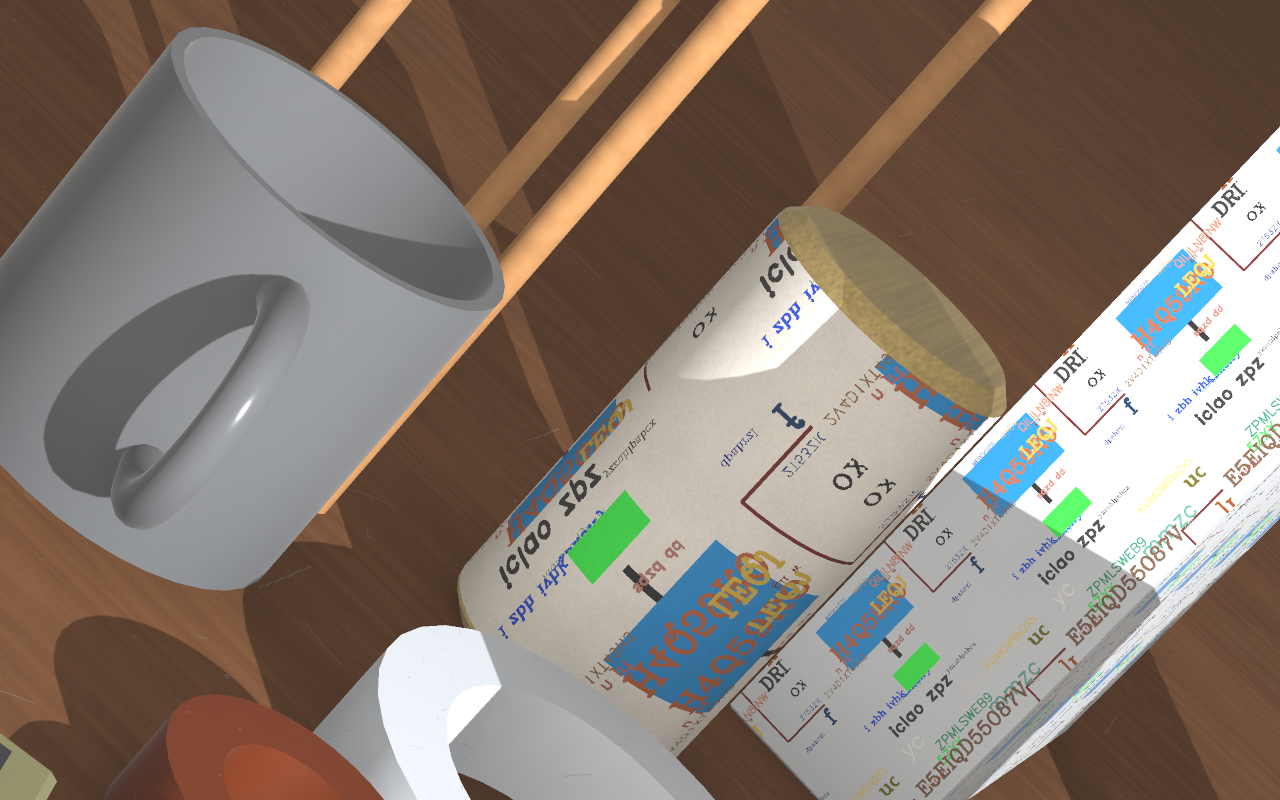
(1) From where this photo was taken, how far away is point (1000,257) (centimeters)? Digits only.
Solution: 141.7
(2) Between point (1168,22) and point (570,464), how far is it (centimeters)? Digits only.
Solution: 245.6
(3) So how far away from us is point (570,464) in this picture (centimeters)? Digits only.
Solution: 64.5
(4) How do the mug near (217,280) and point (555,597) compare, which is closer to the camera?
Solution: mug near (217,280)
(5) camera to the can near (739,474) distance pls
Answer in centimeters. Digits only.
Solution: 61.7
